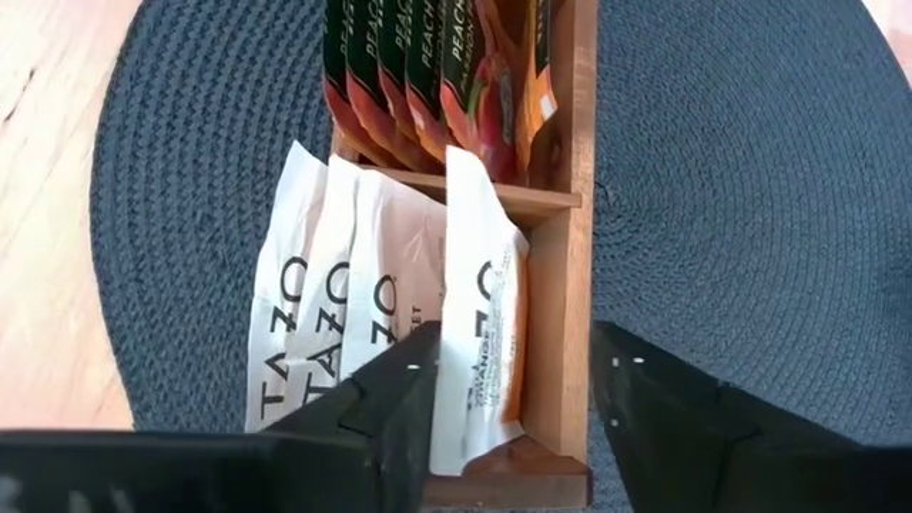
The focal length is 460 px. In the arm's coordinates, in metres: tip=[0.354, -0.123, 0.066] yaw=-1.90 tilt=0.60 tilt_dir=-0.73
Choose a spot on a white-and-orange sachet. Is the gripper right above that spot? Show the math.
White-and-orange sachet: pixel (476, 344)
Going straight down, the gripper lands at: (502, 341)
Offset right in the image ≈ -0.009 m
Offset up in the image ≈ -0.001 m
Image right, in the arm's axes = (cos(yaw), sin(yaw)) = (cos(-1.90), sin(-1.90)) = (-0.323, -0.946)
Image up, in the arm's axes = (-sin(yaw), cos(yaw)) = (0.946, -0.323)
Move = offset right × image right + offset up × image up = -0.009 × (-0.323, -0.946) + (-0.001) × (0.946, -0.323) = (0.002, 0.009) m
Goal = tip + move = (0.354, -0.123) + (0.002, 0.009) = (0.356, -0.114) m
Distance to move = √(0.002² + 0.009²) = 0.009 m
Lined up (within 0.02 m)? 0.009 < 0.02, so yes
